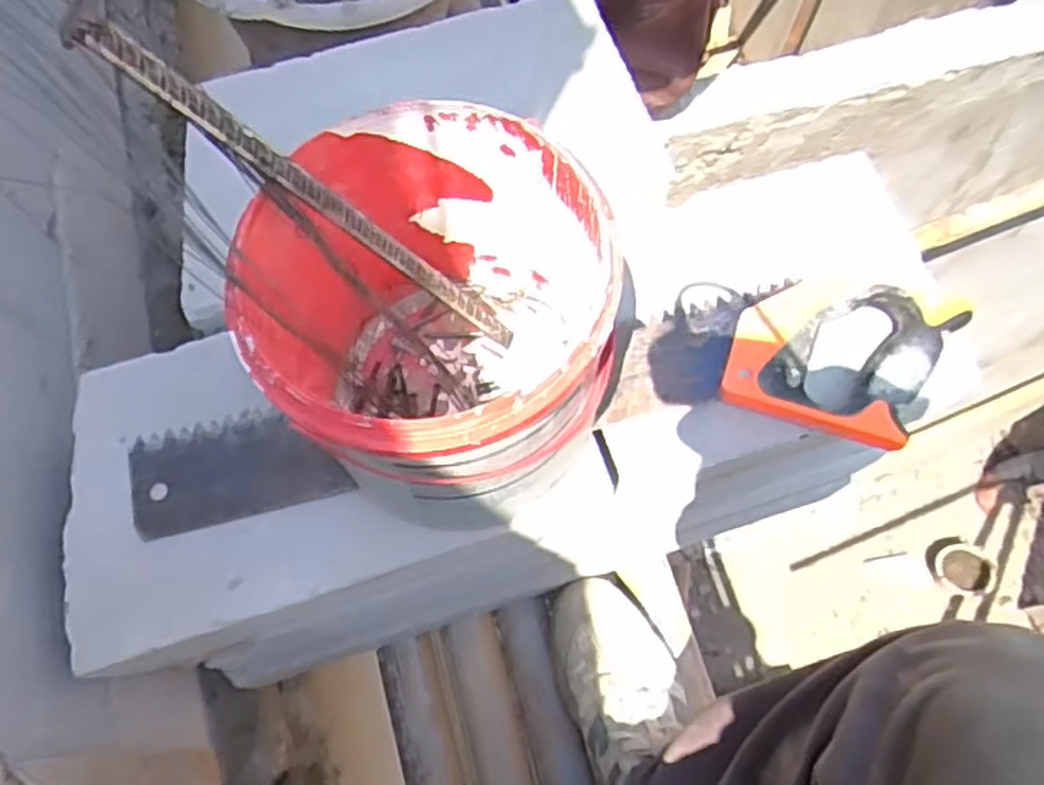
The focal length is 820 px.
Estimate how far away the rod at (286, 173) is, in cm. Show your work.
Edges: (69, 8), (500, 344)
Actual size ≈ 28.5 cm
Size in pixels = √((500 - 69)² + (344 - 8)²) = 546 px
Depth = focal length × actual size / size in pixels = 820 × 28.5 / 546 = 42.8 cm
